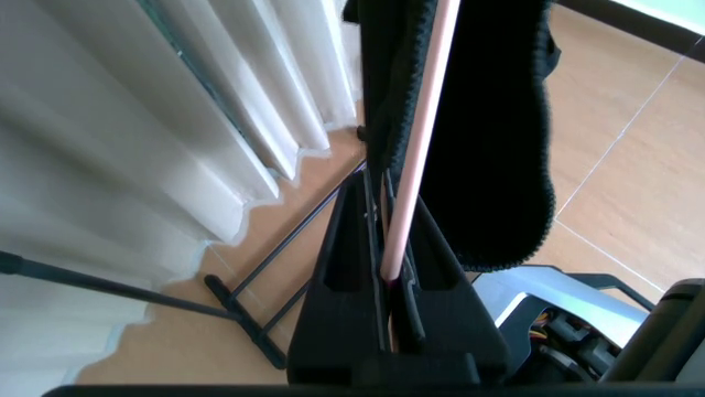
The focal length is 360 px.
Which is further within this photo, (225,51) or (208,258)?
(208,258)

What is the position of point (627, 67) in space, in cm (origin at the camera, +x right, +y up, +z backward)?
(101.6, 48.0, -130.3)

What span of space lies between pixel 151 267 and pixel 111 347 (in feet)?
1.190

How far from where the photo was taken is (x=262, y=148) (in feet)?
3.651

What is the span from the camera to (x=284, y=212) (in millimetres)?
1310

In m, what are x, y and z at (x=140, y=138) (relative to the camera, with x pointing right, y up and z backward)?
(-0.497, 0.144, -0.847)

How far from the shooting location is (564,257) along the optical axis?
42.80 inches

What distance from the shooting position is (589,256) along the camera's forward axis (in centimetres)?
107.6

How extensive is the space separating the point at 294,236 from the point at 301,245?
41 millimetres

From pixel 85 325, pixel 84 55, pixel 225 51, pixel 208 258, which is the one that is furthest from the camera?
pixel 208 258

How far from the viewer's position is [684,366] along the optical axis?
0.732ft

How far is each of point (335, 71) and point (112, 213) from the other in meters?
0.749

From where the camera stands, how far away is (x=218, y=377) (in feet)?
3.630

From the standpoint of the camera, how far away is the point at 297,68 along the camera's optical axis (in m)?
1.076

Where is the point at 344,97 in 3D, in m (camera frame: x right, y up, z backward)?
(-0.020, 0.356, -1.261)

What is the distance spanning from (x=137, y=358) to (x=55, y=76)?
94.2cm

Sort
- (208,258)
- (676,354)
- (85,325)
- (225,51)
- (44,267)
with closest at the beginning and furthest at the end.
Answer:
(676,354), (44,267), (225,51), (85,325), (208,258)

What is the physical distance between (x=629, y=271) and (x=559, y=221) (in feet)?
0.755

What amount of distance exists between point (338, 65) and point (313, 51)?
10.0cm

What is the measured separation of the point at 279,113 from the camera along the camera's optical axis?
114.2 cm

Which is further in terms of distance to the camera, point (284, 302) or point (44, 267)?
point (284, 302)

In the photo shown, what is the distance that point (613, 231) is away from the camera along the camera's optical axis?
109.1cm

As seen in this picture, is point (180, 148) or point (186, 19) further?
point (180, 148)
